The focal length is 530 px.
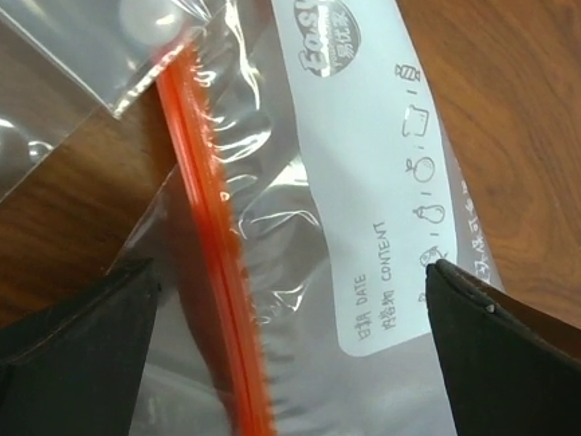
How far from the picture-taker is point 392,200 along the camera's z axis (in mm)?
177

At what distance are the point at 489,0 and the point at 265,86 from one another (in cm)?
10.7

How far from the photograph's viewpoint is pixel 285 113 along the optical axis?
15.6 centimetres

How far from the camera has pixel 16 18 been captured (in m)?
0.12

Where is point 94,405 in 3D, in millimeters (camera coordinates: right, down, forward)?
(-38, 37, 104)

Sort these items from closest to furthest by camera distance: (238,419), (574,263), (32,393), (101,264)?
(32,393) → (101,264) → (238,419) → (574,263)

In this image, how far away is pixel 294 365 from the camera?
192 millimetres

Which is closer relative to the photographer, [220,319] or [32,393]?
[32,393]

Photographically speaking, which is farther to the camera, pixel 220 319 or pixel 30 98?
pixel 220 319

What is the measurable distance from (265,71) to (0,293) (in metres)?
0.09

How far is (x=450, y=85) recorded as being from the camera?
20.1cm

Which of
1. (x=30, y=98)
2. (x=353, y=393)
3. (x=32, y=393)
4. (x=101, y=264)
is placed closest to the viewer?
(x=32, y=393)

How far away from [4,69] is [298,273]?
0.10 metres

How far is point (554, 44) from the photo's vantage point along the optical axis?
0.744 feet

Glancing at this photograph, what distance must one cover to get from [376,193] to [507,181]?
9.2 centimetres

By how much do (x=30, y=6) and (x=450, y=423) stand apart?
0.23 metres

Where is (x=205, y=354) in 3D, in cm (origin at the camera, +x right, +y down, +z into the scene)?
(-2.8, 4.5, 17.6)

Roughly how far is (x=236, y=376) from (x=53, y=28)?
0.12m

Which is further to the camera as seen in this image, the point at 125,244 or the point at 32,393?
the point at 125,244

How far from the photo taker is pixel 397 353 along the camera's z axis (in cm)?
20.5

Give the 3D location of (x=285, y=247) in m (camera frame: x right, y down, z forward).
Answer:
(-0.002, 0.009, 0.169)

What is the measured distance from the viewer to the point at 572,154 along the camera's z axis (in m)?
0.25

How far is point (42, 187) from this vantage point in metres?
0.14
